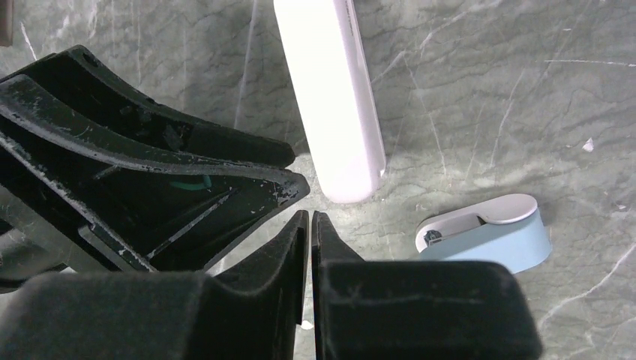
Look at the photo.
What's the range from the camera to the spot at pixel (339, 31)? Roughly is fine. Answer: approximately 13cm
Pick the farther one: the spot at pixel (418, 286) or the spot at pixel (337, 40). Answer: the spot at pixel (337, 40)
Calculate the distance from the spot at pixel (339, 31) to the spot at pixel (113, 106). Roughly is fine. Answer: approximately 11cm
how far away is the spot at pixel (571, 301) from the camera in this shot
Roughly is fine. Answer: approximately 19cm
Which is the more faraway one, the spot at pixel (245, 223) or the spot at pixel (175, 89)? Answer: the spot at pixel (175, 89)
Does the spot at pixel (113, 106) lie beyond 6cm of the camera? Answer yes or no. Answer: yes
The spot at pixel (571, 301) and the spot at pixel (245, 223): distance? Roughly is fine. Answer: approximately 19cm
